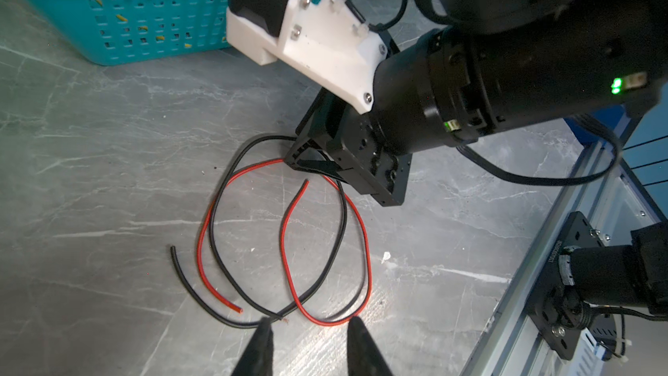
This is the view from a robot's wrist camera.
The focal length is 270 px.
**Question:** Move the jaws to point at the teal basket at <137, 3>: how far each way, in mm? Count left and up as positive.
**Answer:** 101, 104

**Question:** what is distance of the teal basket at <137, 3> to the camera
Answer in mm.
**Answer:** 153

